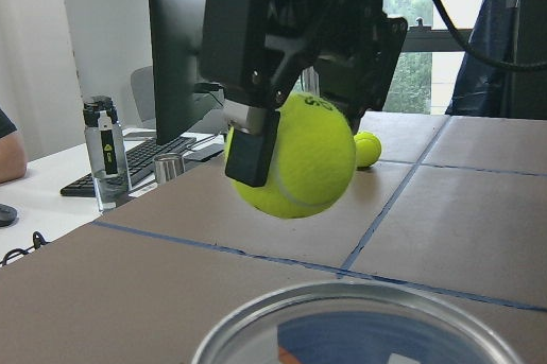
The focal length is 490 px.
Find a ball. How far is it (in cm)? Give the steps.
Position in the image: (369, 145)
Opposite edges: (367, 132), (367, 167)
Apparent span = 167 - 132 = 35 px
Physical span ≈ 6.4 cm
Depth = focal length × physical span / apparent span = 490 × 6.4 / 35 = 89.6 cm
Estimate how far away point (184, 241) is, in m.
0.660
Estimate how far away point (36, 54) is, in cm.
219.0
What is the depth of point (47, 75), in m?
2.204
